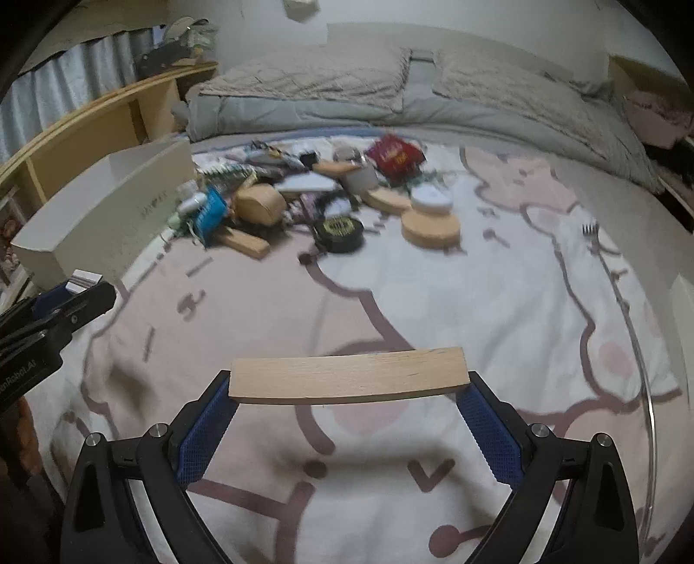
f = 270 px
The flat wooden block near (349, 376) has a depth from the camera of 98 mm.
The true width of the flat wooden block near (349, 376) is 19 mm.
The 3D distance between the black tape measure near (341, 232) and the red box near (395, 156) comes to 169 mm.
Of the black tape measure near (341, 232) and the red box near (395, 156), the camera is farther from the red box.
